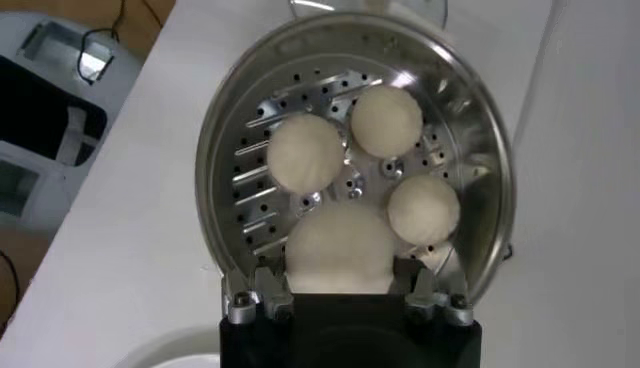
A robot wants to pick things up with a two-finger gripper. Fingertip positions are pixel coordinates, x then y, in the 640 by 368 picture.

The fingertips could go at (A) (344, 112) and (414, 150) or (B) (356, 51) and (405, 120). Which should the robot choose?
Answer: A

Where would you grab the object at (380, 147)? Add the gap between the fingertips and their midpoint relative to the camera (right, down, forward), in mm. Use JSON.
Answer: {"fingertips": [[357, 89], [407, 158]], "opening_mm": 90, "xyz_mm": [62, -64, 345]}

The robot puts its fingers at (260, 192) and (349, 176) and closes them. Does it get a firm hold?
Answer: No

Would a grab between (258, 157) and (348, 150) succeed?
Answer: Yes

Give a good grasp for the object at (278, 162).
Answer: [[267, 126], [341, 183]]

